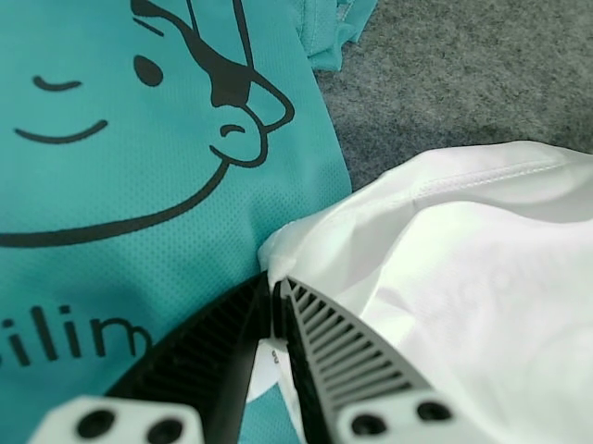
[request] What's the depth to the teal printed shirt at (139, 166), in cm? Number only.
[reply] 10.7
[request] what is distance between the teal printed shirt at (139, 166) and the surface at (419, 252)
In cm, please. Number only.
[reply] 10.2
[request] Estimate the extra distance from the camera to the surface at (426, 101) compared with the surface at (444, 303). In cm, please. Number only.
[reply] 2.8
